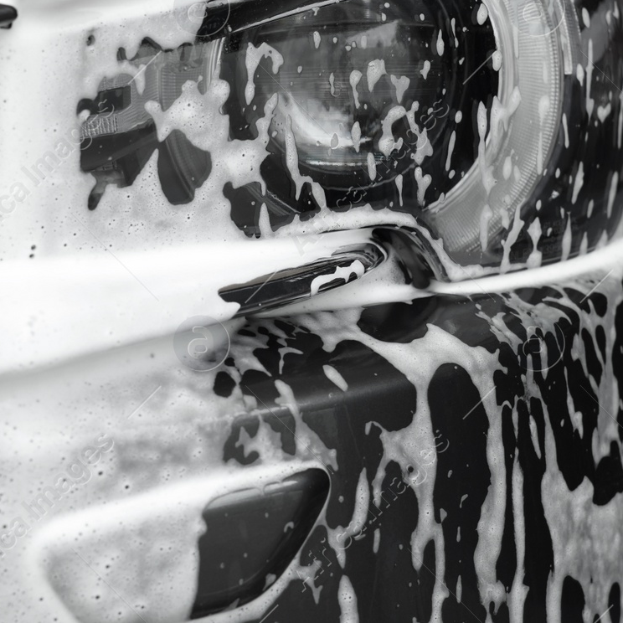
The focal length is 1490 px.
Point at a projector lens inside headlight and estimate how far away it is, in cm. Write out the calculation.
Position in the image: (367, 91)
Endpoints: (228, 110), (493, 73)
Apparent size = √((493 − 228)² + (110 − 73)²) = 268 px
Physical size ≈ 14.6 cm
Depth = focal length × physical size ÷ apparent size = 1490 × 14.6 ÷ 268 = 81.2 cm
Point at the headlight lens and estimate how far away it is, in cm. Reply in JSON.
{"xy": [463, 79], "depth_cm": 84.3}
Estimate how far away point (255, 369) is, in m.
0.78
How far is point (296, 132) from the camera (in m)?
0.80
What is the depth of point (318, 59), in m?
0.80
